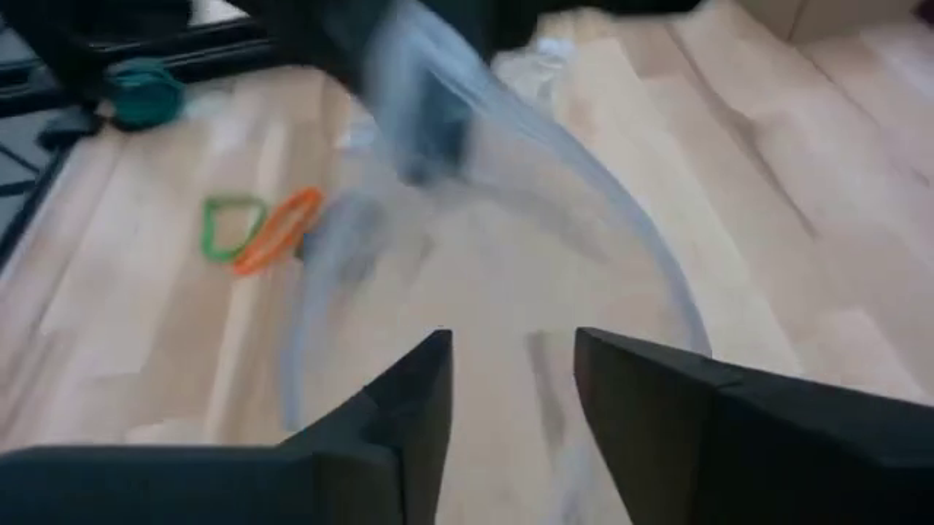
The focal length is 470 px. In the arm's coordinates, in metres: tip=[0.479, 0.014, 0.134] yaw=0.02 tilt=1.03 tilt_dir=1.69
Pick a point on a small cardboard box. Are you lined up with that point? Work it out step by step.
Small cardboard box: pixel (803, 21)
Going straight down, the gripper lands at: (540, 486)
Offset right in the image ~ 0.231 m
Offset up in the image ~ 0.321 m
Image right, in the arm's axes = (cos(yaw), sin(yaw)) = (cos(0.02), sin(0.02)) = (1.000, 0.020)
Image up, in the arm's axes = (-sin(yaw), cos(yaw)) = (-0.020, 1.000)
Move = offset right * image right + offset up * image up = 0.231 * (1.000, 0.020) + 0.321 * (-0.020, 1.000) = (0.225, 0.326) m
New position = tip + move = (0.479, 0.014) + (0.225, 0.326) = (0.704, 0.340) m
Length of the move = sqrt(0.225**2 + 0.326**2) = 0.396 m
Lined up (within 0.02 m)? 0.396 >= 0.02, so no
